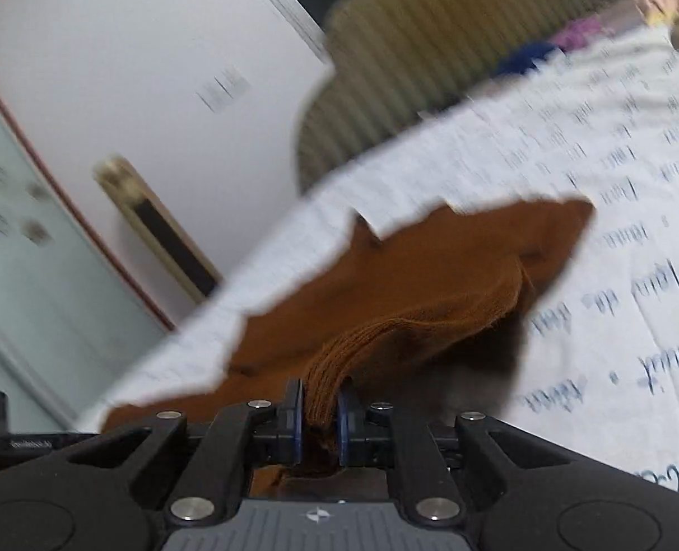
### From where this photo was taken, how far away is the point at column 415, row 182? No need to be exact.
Roughly 27 inches

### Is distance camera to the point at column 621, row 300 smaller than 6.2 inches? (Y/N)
N

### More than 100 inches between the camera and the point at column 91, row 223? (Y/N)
N

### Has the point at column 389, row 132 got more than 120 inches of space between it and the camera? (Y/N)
N

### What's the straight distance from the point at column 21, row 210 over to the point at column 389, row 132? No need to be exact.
Roughly 52 inches

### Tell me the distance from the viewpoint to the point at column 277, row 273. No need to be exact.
Roughly 28 inches

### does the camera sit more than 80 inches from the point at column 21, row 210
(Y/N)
N

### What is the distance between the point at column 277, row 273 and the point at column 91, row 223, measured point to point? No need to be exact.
Roughly 45 inches

